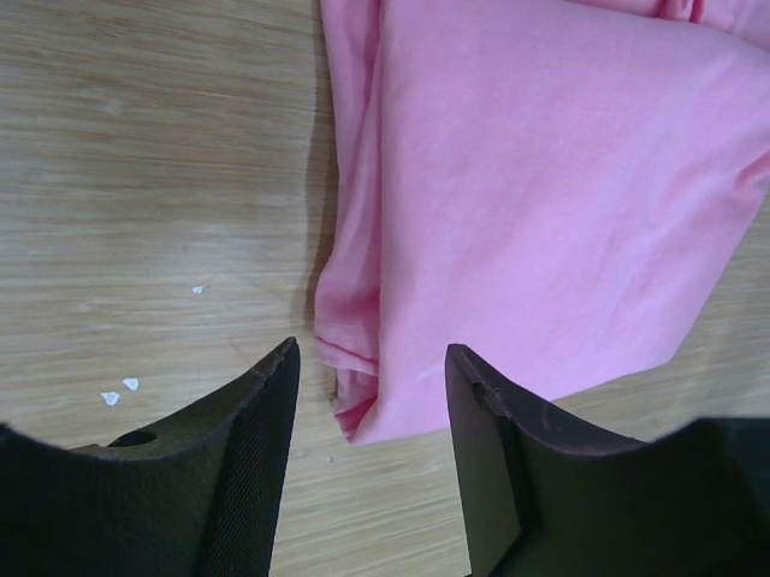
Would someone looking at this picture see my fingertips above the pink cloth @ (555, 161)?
No.
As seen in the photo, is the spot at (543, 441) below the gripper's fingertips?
Yes.
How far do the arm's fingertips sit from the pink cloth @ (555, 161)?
Approximately 0.105 metres.
